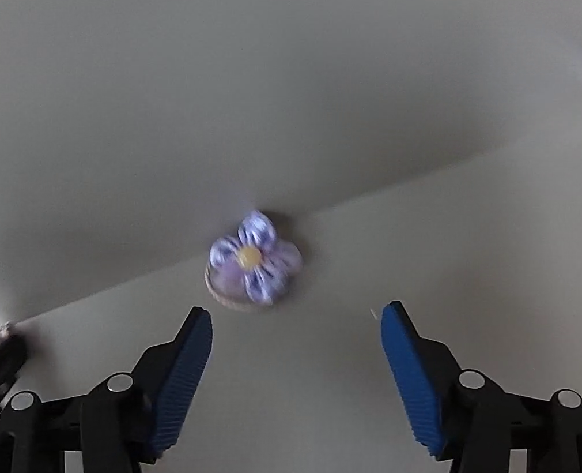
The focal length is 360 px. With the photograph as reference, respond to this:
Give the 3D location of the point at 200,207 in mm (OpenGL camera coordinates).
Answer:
(-41, 13, -155)

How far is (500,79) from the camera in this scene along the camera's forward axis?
0.15 meters

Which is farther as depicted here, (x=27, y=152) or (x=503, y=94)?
(x=503, y=94)

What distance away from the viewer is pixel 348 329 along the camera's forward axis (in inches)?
5.91

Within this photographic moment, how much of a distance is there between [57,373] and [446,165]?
250 millimetres

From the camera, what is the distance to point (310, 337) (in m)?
0.15

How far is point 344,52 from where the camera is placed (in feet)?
0.39

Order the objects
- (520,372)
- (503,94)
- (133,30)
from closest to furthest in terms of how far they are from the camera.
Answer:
(133,30) < (520,372) < (503,94)

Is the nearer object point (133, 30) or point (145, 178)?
point (133, 30)

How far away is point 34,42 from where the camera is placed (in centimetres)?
7.5

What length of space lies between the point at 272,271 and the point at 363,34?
0.11m

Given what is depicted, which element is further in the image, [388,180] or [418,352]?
[388,180]

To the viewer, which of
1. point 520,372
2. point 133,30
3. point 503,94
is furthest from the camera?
point 503,94

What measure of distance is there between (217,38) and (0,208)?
0.369 feet

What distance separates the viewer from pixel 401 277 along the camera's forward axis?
16.1 cm

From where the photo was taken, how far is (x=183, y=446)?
0.13 metres

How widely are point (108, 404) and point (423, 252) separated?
0.492 ft

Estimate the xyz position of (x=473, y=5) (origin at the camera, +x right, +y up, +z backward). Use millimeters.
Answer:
(79, 100, -115)

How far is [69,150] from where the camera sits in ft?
0.36

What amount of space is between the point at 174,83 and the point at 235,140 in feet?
0.12

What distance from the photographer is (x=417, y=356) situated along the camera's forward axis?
0.09 metres

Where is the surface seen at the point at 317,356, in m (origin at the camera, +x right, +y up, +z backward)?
(0.011, -0.051, -0.145)

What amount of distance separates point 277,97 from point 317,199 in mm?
65
